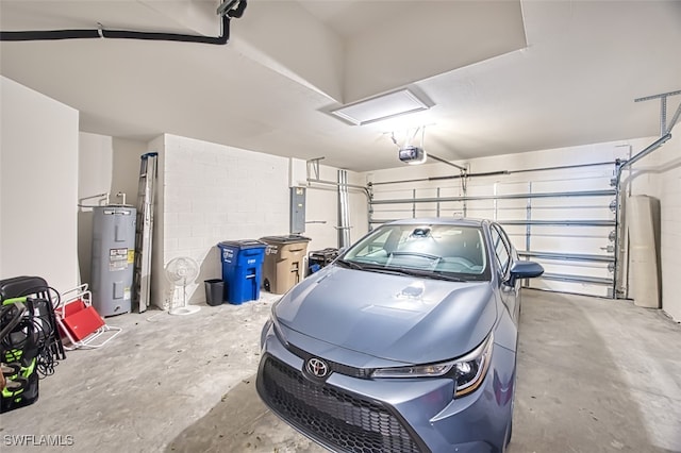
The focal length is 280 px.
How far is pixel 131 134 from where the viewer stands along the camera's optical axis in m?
4.03

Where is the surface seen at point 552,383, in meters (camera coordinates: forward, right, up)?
(2.27, 1.75, -1.29)

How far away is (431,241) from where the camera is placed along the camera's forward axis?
233 centimetres

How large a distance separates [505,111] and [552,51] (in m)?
1.24

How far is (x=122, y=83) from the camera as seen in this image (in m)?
2.49

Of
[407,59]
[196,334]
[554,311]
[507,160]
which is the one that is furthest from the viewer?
[507,160]

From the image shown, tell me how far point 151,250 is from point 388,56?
13.5ft

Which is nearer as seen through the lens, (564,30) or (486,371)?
(486,371)

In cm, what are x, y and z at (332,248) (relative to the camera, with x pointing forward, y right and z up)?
(664, -19, -52)

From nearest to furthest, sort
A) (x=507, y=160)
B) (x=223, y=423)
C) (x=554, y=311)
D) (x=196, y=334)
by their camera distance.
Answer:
(x=223, y=423)
(x=196, y=334)
(x=554, y=311)
(x=507, y=160)

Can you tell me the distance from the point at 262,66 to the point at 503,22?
5.91 ft

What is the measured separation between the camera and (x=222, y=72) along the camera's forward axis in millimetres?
2266

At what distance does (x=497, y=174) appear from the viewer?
571 centimetres

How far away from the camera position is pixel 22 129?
2643 mm

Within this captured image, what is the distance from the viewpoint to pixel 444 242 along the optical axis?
7.51 feet

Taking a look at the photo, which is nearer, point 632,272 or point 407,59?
point 407,59

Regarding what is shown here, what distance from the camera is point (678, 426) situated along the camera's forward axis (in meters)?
1.79

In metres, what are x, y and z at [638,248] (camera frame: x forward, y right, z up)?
(4.23, 4.57, -0.33)

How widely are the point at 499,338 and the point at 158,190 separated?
4.54 m

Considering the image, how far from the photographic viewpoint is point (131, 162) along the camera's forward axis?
14.2 feet

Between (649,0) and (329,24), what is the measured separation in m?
2.22

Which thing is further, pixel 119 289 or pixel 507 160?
pixel 507 160

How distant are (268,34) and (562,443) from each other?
3372mm
